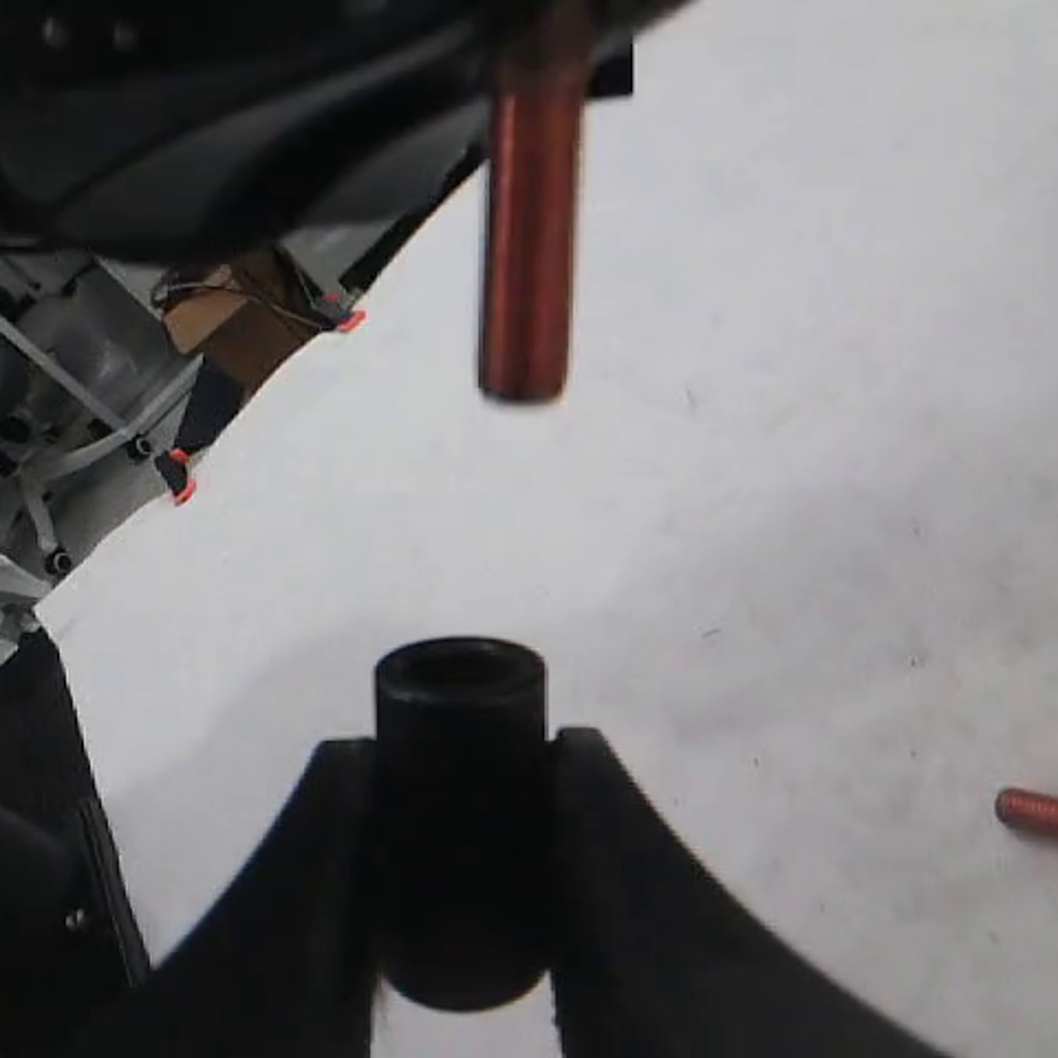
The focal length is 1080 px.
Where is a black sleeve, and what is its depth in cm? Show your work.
Location: (463, 847)
Opposite edges: (455, 637), (472, 1009)
Apparent size = sqrt((472 - 455)^2 + (1009 - 637)^2) = 372 px
True size ≈ 3.6 cm
Depth = focal length * true size / apparent size = 1080 * 3.6 / 372 = 10.5 cm
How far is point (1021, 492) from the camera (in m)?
0.314
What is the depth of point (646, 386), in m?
0.448
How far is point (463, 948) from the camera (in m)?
0.105
